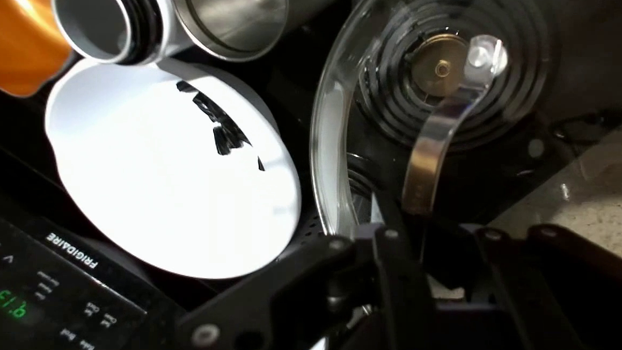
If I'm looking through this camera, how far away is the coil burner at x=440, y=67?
About 15.8 in
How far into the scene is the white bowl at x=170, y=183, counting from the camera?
About 21.9 in
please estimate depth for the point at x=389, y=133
About 18.1 in
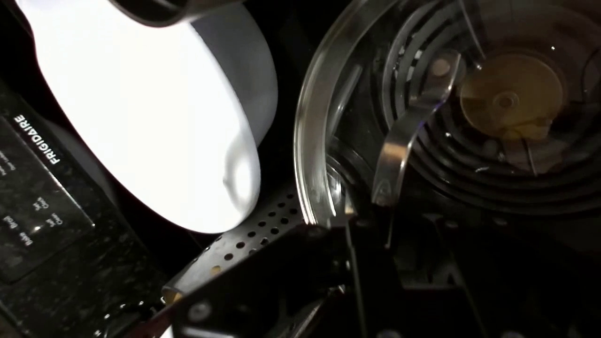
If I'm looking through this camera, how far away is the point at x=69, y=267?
About 15.9 in
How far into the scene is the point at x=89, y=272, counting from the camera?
About 16.3 in
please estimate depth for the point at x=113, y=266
About 16.7 in
